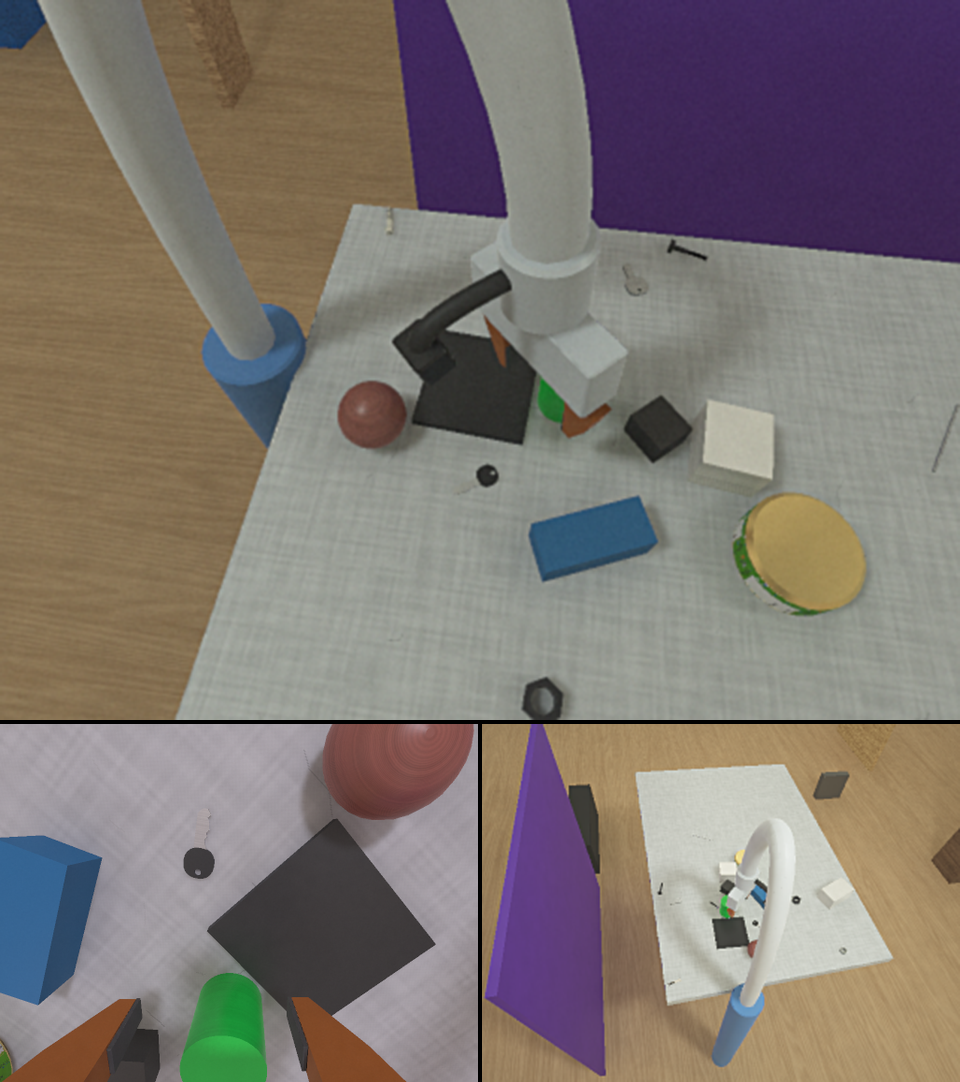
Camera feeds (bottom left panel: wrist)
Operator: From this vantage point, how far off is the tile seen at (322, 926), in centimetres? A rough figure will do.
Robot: 17 centimetres
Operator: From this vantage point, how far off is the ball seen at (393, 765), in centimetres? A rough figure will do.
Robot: 10 centimetres
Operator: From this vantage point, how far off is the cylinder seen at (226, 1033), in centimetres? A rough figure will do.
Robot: 13 centimetres
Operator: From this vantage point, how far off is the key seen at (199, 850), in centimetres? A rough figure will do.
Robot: 16 centimetres
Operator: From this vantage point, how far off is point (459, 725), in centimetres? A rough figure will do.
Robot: 10 centimetres
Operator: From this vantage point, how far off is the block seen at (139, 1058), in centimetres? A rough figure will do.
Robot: 18 centimetres
